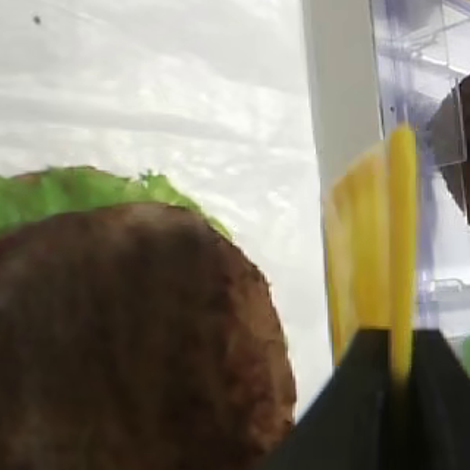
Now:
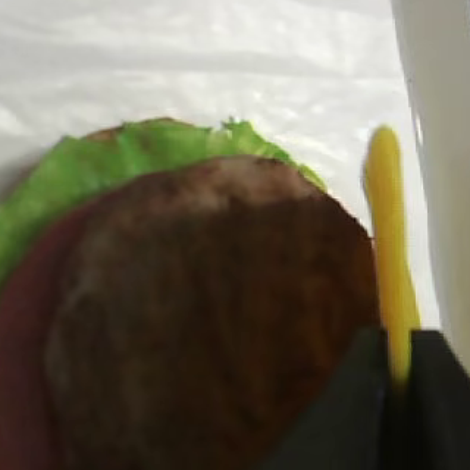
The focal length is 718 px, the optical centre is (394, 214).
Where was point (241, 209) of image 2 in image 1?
[148, 248]
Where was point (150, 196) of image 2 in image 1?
[66, 230]
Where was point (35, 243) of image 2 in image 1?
out of view
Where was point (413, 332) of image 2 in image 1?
on the gripper
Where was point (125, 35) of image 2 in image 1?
[58, 92]
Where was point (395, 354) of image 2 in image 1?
on the gripper
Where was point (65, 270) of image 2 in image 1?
out of view
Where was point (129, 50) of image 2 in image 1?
[61, 106]
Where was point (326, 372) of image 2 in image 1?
[214, 401]
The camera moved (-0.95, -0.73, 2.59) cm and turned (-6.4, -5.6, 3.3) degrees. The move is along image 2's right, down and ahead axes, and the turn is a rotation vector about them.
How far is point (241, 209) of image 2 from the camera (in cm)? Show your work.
Match in image 1: (148, 248)
Lens distortion: small
With the camera's turn undone = (148, 248) rotated by (6.4, 5.6, -3.3) degrees = (224, 180)
Disparity in y = 180 − 209 = -29 px
Pixels from centre = 180 − 214 = -34 px
Depth = (focal length × move down − pixels from centre × move ahead) / disparity = (718 × (-0.73) − (-34) × 2.59) / (-29) = (-524.14 − (-88.06)) / (-29) = -436.08 / (-29) = 15.0 cm
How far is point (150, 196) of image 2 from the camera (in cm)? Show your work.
Match in image 1: (66, 230)
Lens distortion: small
With the camera's turn undone = (66, 230) rotated by (6.4, 5.6, -3.3) degrees = (146, 167)
Disparity in y = 167 − 196 = -29 px
Pixels from centre = 167 − 214 = -47 px
Depth = (focal length × move down − pixels from centre × move ahead) / disparity = (718 × (-0.73) − (-47) × 2.59) / (-29) = (-524.14 − (-121.73)) / (-29) = -402.41 / (-29) = 13.9 cm
